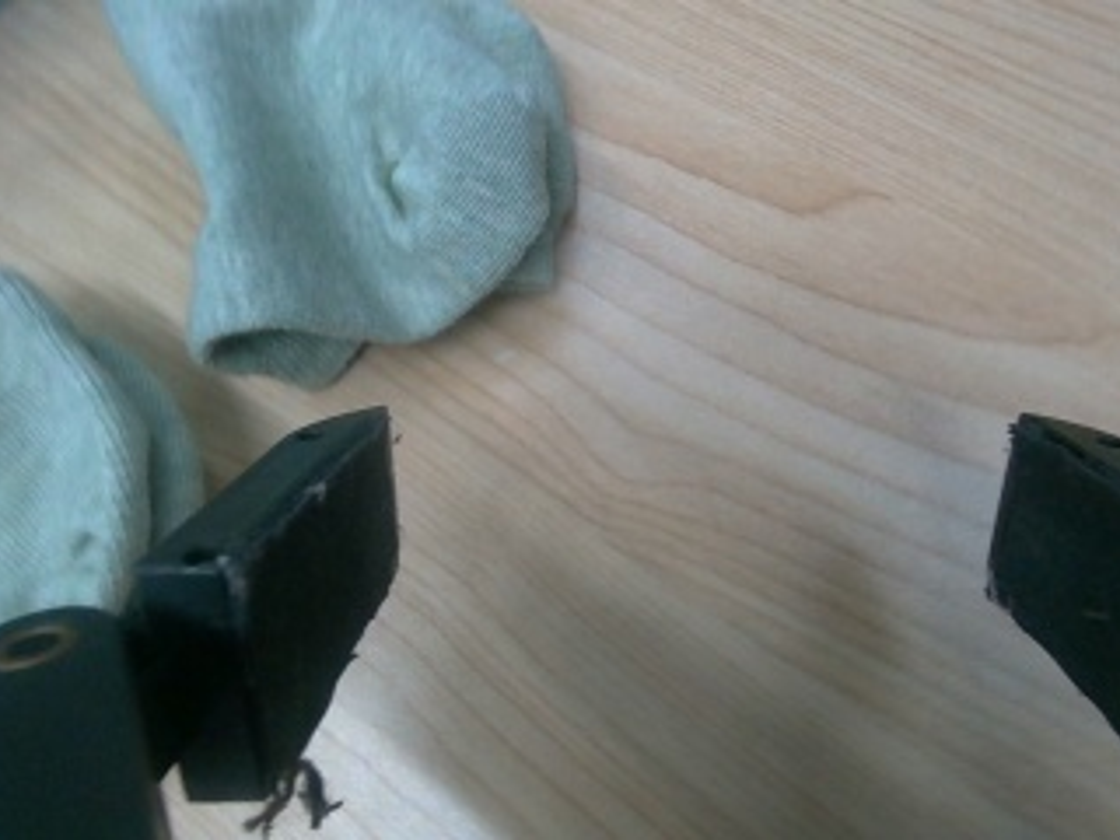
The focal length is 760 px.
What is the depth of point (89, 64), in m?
0.17
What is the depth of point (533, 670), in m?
0.12
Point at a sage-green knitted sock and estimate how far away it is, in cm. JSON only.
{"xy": [365, 117], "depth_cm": 13.3}
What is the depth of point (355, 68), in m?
0.13
